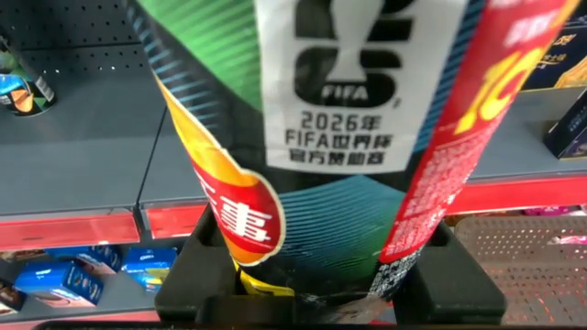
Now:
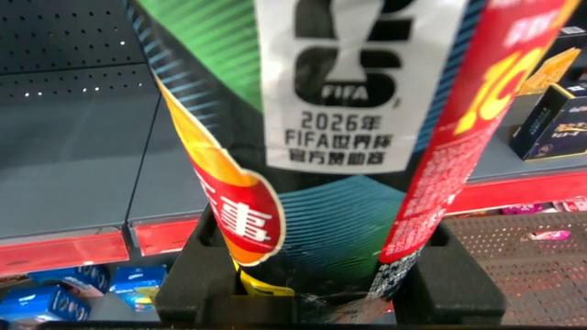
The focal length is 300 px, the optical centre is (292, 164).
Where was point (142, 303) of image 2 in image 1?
[152, 284]
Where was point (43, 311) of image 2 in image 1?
[58, 285]
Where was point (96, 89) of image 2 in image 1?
[112, 68]
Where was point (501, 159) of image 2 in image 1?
[533, 157]
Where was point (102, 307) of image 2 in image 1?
[114, 285]
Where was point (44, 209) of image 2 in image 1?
[57, 187]
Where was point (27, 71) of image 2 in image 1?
[43, 47]
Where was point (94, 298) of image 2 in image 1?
[106, 275]
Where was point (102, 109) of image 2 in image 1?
[117, 88]
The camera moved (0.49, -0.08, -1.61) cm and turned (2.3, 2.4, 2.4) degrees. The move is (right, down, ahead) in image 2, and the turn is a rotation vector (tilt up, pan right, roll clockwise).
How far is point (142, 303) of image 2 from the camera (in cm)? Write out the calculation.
Same point in image 1: (152, 284)
Lens distortion: small
Corrected for the turn = (152, 284) rotated by (-2.3, -2.4, -2.4) degrees = (139, 307)
Parallax in y = 307 - 303 = 4 px, too small to triangulate
Estimated depth ~ 63.6 cm
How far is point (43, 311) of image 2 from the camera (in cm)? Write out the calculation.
Same point in image 1: (58, 285)
Lens distortion: small
Corrected for the turn = (58, 285) rotated by (-2.3, -2.4, -2.4) degrees = (38, 314)
Parallax in x = 38 - 43 = -5 px, too small to triangulate
Estimated depth ~ 56.1 cm
